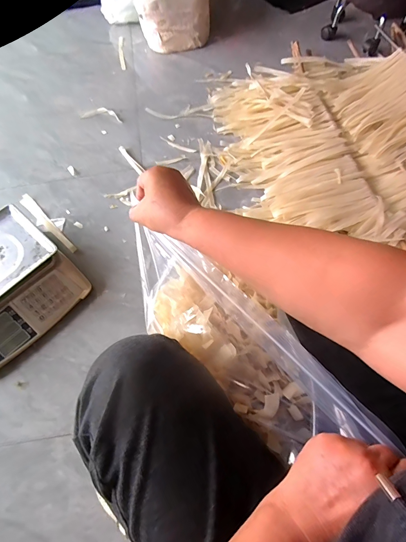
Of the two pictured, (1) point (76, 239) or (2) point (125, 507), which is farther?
(1) point (76, 239)

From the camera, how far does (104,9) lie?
1509 mm

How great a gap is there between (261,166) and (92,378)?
34.38 inches

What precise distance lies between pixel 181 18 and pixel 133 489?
1608mm

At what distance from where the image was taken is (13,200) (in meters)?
1.039

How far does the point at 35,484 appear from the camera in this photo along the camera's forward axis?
0.659 m

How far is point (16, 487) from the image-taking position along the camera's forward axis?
2.150 ft

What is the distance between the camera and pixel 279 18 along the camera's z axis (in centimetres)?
161.4

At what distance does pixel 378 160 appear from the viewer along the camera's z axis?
93.6cm

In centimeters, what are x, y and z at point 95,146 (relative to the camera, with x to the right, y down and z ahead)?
(-39.5, -45.4, 114.0)

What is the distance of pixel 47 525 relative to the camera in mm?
621

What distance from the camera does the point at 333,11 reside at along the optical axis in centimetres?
146.2

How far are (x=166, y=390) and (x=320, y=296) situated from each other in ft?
0.650

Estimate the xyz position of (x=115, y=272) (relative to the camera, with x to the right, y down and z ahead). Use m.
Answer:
(-0.250, 0.006, 0.880)

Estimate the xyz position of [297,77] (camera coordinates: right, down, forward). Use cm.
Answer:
(34.8, -70.7, 114.4)

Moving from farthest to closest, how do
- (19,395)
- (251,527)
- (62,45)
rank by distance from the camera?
1. (62,45)
2. (19,395)
3. (251,527)

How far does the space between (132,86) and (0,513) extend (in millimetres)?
1424

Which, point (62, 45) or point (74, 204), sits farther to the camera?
point (62, 45)

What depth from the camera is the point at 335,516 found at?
0.246 meters

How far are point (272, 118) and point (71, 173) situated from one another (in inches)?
28.81

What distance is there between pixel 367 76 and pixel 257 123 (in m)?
0.398

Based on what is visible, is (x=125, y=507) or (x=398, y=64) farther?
(x=398, y=64)

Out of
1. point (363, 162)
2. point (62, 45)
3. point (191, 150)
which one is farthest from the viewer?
point (62, 45)
